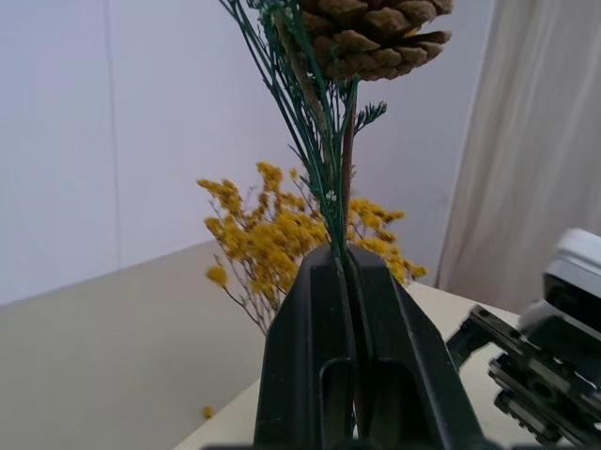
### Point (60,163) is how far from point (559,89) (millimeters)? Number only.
1225

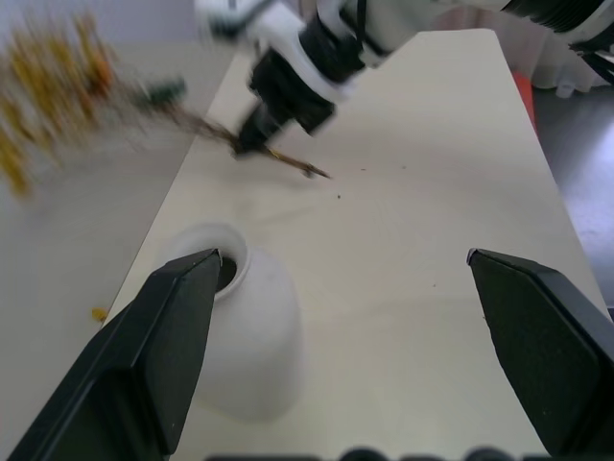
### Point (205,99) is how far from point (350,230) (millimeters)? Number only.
288

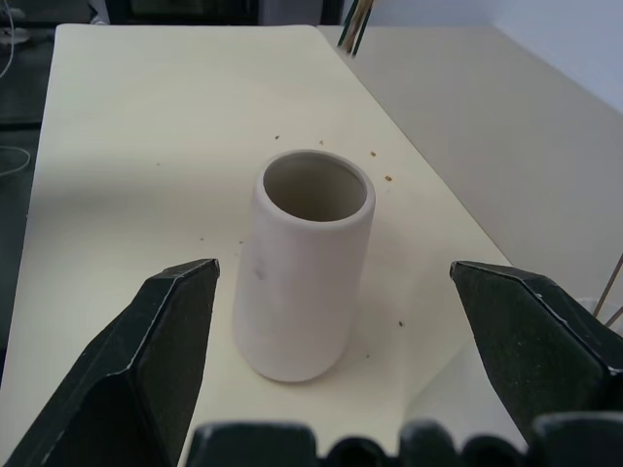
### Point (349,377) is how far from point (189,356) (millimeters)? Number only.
210

